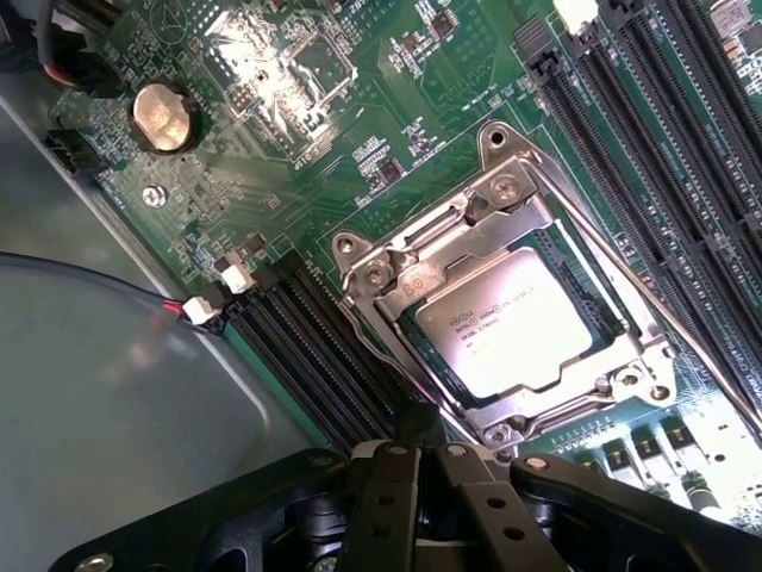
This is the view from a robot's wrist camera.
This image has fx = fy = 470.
### To make the cpu bump the round coin battery seen at 164,116 by a sideways shove, should the shove go leftward or rightward, as the camera sees it?
leftward

### Should a rope on the round coin battery seen at 164,116 be pulled rightwards to centre it in the frame?
yes

### To slide the cpu away from the centre of the photo, which side of it should I push, left or right?
left

### A case fits the round coin battery seen at 164,116 snugly. Would there be room to spare if the cpu were put in it instead?
no

### Which one would leave less free room on a small plate if set down on it, the round coin battery seen at 164,116 or the cpu?
the cpu

